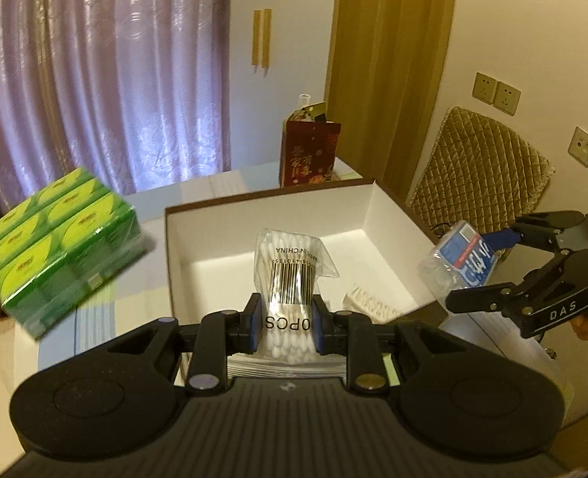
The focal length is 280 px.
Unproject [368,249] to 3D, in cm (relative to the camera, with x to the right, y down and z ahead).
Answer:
(13.2, 1.9, 49.6)

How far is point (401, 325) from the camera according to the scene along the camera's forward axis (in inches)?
3.62

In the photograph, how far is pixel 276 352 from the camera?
128 mm

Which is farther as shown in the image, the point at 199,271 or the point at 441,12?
the point at 441,12

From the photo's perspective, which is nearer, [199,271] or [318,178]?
[199,271]

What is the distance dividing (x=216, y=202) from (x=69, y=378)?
348 mm

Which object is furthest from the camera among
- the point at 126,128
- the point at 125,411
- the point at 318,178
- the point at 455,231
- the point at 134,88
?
the point at 126,128

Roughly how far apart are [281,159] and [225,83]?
95.6cm

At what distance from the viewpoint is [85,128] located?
3.277ft

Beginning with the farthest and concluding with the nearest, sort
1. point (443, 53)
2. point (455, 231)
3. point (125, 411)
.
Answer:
point (443, 53)
point (455, 231)
point (125, 411)

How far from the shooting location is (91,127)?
3.331 feet

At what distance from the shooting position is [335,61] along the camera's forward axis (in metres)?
0.593

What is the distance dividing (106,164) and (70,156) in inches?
8.03

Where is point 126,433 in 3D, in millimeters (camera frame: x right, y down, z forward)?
(-32, 38, 38)

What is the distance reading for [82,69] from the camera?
820mm

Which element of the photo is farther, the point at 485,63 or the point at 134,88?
the point at 134,88

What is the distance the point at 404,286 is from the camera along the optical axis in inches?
17.16

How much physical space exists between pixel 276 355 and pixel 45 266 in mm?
360

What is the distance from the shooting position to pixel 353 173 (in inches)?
27.19

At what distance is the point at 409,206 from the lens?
1.029 m

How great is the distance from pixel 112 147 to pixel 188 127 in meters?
0.408

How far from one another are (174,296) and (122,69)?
4.152ft

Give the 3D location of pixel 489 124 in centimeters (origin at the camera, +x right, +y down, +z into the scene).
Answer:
(60.4, -34.4, 66.9)
